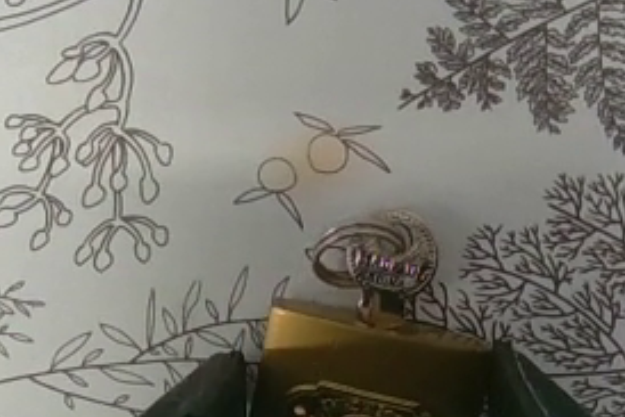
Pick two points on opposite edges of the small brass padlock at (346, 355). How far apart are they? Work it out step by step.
Actual span ≈ 3.6 cm
Endpoints: (266, 340), (484, 381)
Apparent span = √((484 − 266)² + (381 − 340)²) = 222 px
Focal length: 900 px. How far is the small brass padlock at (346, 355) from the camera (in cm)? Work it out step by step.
Depth = focal length × actual span ÷ apparent span = 900 × 3.6 ÷ 222 = 14.6 cm
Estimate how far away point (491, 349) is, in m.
0.147
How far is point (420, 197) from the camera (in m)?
0.150
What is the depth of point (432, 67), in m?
0.146
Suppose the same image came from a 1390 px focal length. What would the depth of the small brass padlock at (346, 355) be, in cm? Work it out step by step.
Depth = focal length × actual span ÷ apparent span = 1390 × 3.6 ÷ 222 = 22.5 cm
